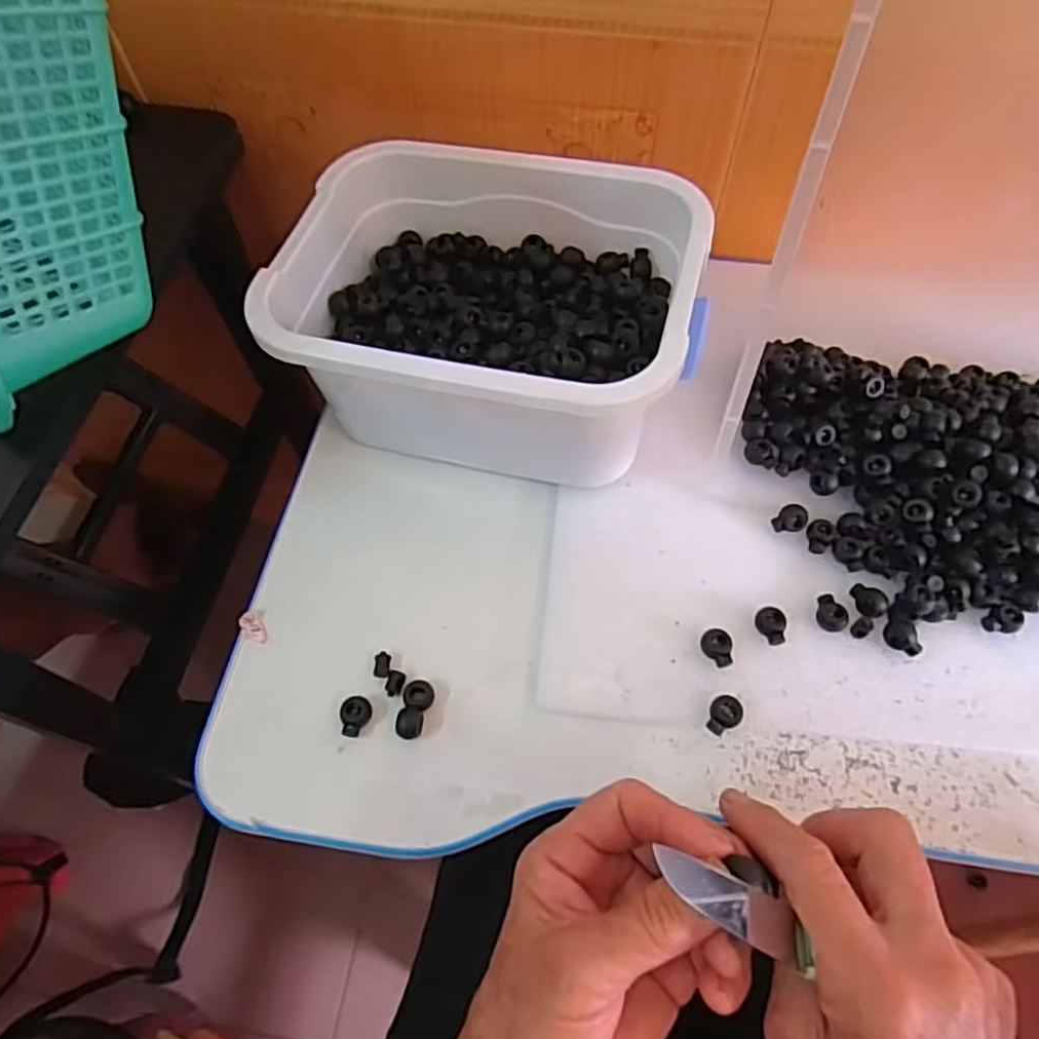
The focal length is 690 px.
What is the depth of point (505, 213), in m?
0.394
